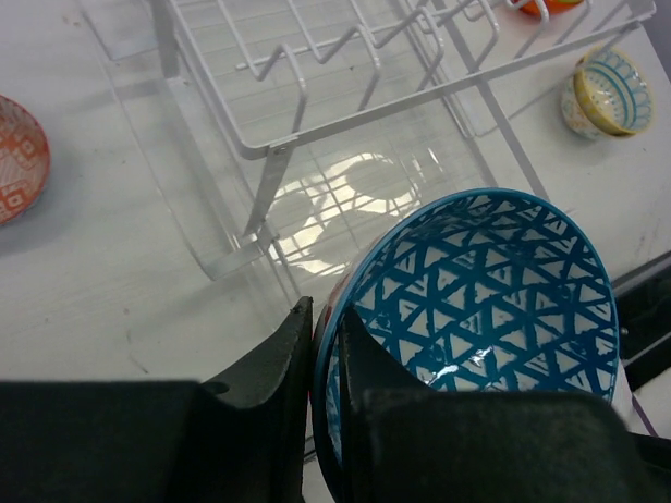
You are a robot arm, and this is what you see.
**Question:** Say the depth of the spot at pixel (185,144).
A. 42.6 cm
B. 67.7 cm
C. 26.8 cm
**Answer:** A

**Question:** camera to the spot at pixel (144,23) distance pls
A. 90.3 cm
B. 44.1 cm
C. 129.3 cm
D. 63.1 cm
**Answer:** B

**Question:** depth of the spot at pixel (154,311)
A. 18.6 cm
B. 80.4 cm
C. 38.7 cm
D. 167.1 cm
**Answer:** C

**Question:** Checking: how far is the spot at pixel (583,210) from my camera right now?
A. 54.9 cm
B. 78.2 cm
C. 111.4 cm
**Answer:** A

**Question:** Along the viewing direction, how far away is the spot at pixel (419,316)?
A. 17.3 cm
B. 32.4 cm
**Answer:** A

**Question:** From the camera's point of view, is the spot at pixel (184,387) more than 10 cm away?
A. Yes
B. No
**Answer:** B

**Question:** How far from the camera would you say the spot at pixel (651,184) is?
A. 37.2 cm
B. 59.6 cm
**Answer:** B

